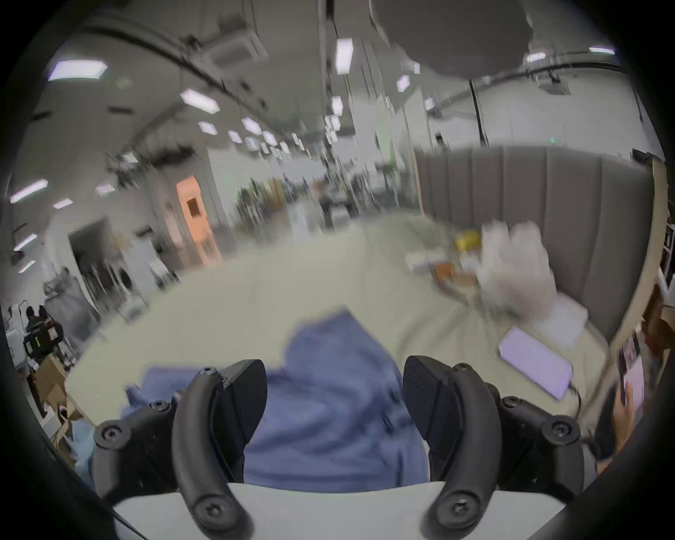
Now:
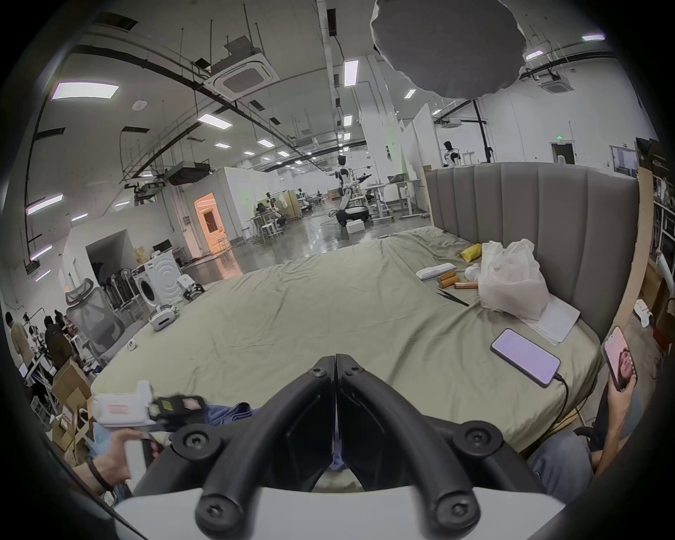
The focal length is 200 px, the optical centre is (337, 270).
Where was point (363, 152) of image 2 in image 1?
[351, 139]
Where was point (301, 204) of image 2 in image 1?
[286, 191]
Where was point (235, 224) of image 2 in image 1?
[217, 210]
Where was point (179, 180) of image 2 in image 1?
[162, 163]
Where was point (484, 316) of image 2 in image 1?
[486, 313]
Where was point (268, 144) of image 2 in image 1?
[254, 127]
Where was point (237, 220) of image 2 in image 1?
[219, 206]
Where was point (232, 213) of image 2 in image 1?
[215, 199]
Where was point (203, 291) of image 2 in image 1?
[177, 281]
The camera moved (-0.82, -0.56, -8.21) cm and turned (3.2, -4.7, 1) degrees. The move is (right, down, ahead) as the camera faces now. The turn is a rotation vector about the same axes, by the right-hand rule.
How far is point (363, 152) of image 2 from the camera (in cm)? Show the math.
In image 1: (351, 139)
Lens distortion: too large to triangulate
Depth by eye ≈ 660.8 cm
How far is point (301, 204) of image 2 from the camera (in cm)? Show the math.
In image 1: (286, 191)
Lens distortion: small
Corrected for the turn = (286, 191) rotated by (-3.2, 4.7, -1) degrees = (303, 206)
Disparity in x = 303 - 301 = 2 px, too small to triangulate
Depth by eye ≈ 710.8 cm
